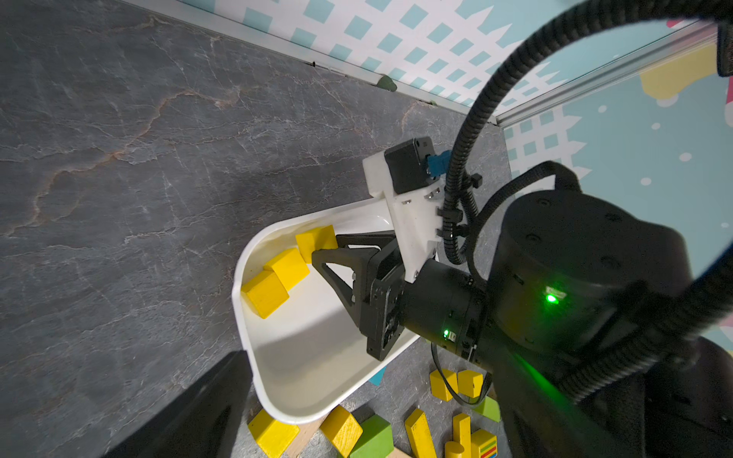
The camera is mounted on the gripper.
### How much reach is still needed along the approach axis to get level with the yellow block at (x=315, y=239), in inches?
Approximately 5.8 in.

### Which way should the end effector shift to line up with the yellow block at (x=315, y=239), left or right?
Easy: left.

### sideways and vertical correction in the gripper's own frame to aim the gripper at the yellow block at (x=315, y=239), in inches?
Move the gripper 2.0 in left and 1.4 in down.

